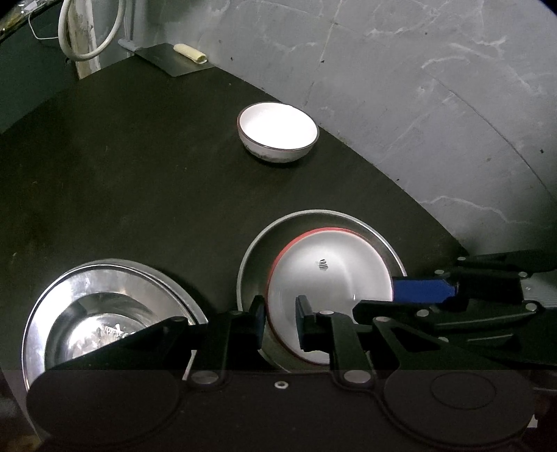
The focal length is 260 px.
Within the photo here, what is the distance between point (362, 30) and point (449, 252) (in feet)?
0.934

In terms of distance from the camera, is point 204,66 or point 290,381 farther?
point 204,66

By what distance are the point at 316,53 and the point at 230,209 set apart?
0.738 feet

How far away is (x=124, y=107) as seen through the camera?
0.286 metres

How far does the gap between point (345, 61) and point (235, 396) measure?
0.328m

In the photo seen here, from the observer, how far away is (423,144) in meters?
0.259

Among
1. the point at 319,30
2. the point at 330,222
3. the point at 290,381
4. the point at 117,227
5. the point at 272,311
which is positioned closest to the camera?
the point at 290,381

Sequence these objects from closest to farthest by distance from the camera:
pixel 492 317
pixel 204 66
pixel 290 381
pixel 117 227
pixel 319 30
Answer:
pixel 290 381, pixel 492 317, pixel 117 227, pixel 319 30, pixel 204 66

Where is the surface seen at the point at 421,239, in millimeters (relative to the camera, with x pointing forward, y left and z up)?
(276, -164, 0)

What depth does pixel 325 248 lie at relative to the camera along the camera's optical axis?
0.180 meters

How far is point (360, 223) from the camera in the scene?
0.186m

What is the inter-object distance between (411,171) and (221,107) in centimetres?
26.5

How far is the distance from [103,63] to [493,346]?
899 mm

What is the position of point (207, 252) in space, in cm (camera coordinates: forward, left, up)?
(21.7, 6.3, -1.2)

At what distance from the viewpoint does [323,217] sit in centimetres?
18.3

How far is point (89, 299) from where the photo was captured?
15.3cm

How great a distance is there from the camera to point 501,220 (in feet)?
0.769

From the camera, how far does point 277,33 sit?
270mm

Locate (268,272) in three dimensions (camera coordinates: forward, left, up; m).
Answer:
(0.164, 0.008, -0.021)

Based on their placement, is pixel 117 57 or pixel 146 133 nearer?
pixel 146 133

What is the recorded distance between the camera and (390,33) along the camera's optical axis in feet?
0.625

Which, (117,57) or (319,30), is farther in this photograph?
(117,57)

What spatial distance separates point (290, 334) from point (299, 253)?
0.054 m
